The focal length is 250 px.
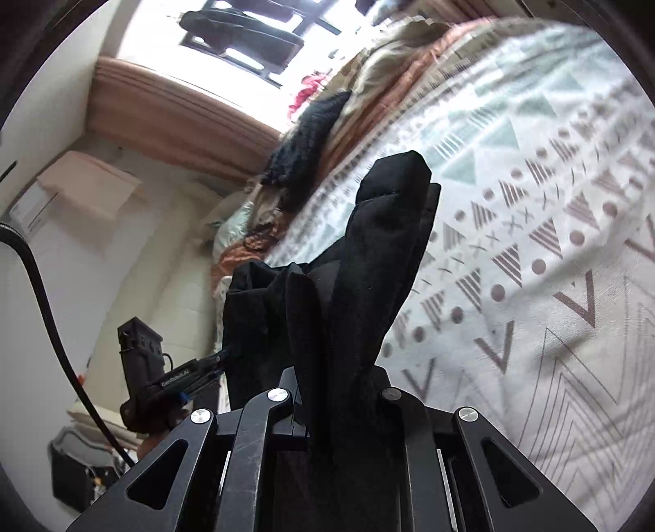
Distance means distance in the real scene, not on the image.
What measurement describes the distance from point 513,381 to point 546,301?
6.7 centimetres

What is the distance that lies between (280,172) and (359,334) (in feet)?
3.768

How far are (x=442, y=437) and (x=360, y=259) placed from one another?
6.8cm

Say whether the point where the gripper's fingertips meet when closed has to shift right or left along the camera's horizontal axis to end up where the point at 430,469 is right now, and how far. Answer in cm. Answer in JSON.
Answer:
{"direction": "right", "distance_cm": 2.4}

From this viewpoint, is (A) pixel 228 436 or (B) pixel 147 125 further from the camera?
(B) pixel 147 125

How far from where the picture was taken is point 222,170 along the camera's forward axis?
1.601 meters

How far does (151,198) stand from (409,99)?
1847mm

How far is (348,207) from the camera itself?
561 millimetres

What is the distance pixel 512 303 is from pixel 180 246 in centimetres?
171.9

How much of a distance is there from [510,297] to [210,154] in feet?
6.265

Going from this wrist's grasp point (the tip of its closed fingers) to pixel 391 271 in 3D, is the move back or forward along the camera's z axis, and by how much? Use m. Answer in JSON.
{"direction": "back", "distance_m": 0.043}

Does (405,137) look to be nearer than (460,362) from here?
No

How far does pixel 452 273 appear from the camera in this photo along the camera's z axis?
244 millimetres

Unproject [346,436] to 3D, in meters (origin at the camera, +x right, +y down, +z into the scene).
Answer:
(0.006, 0.052, 0.073)

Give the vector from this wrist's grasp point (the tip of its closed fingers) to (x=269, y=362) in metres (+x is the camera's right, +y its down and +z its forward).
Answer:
(-0.039, 0.015, 0.022)

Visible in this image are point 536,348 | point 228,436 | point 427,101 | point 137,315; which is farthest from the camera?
point 137,315

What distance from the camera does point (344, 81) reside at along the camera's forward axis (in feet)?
3.681

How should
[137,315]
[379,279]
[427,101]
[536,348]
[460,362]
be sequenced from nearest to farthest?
[379,279] → [536,348] → [460,362] → [427,101] → [137,315]

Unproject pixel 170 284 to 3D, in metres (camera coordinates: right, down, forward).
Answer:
(-0.949, 0.019, 1.282)

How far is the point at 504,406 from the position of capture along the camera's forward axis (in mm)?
138

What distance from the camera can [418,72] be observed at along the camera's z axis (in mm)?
503

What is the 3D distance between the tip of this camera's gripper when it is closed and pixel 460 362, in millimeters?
133

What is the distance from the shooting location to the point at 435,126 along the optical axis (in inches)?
15.12

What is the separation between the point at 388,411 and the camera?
7.5 cm

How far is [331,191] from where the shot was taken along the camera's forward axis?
69.4 centimetres

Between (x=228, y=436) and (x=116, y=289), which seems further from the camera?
(x=116, y=289)

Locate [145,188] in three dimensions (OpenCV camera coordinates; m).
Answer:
(-1.411, -0.707, 1.456)
